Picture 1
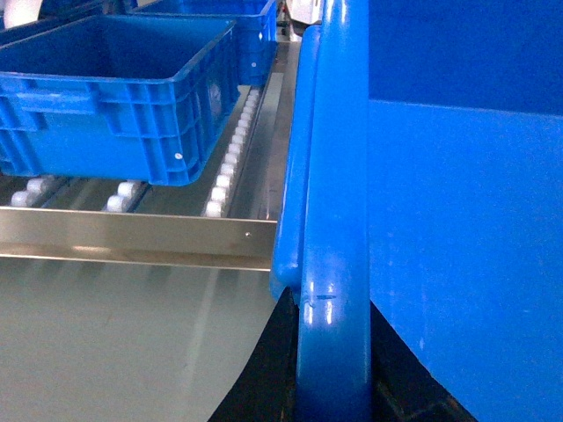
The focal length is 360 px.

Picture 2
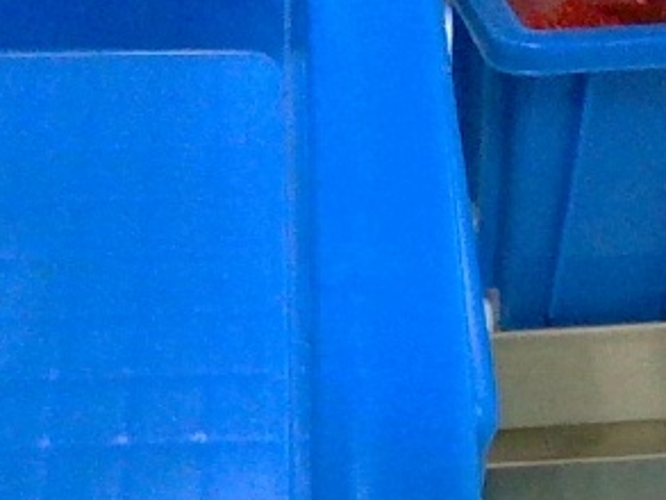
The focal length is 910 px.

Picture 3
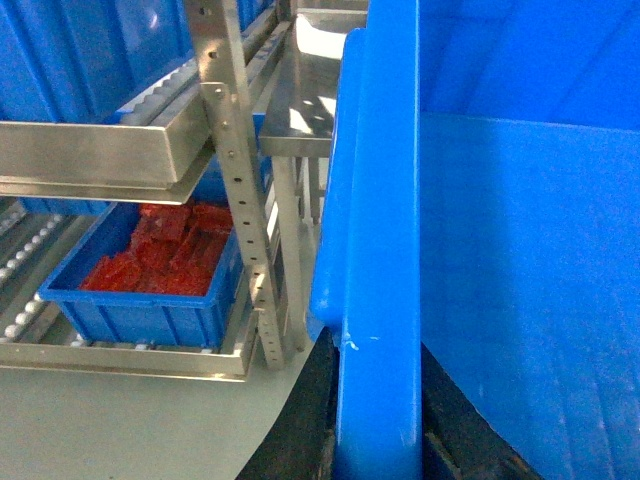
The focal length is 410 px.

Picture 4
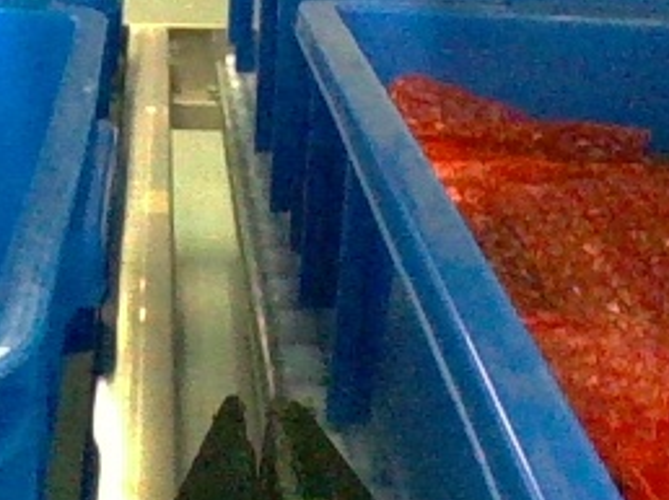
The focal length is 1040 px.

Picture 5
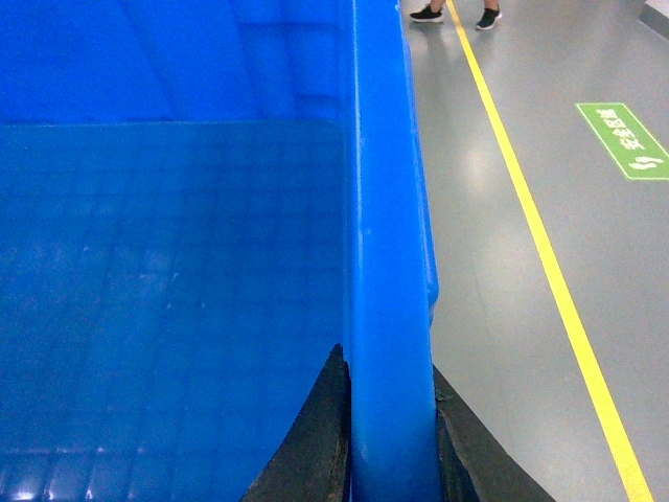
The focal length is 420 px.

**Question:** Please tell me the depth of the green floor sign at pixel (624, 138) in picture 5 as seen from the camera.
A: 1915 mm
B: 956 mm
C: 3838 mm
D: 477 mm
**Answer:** A

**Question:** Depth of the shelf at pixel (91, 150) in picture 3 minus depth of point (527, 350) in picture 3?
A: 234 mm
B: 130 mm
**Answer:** A

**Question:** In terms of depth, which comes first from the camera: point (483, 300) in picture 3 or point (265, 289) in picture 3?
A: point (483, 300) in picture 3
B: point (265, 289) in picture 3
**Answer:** A

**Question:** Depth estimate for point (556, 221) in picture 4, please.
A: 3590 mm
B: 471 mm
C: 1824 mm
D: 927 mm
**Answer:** B

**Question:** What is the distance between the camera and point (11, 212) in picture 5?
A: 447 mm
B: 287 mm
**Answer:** B

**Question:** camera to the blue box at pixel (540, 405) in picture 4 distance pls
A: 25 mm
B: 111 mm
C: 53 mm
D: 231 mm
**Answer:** D

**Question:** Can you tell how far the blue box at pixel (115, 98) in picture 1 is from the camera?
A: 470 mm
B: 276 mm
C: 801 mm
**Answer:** A

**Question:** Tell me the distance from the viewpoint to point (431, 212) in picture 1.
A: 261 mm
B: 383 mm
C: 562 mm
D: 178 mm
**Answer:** A

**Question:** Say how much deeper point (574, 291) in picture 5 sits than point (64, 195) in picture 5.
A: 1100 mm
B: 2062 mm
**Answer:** A

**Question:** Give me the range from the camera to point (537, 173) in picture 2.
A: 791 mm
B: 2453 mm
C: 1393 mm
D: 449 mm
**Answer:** D

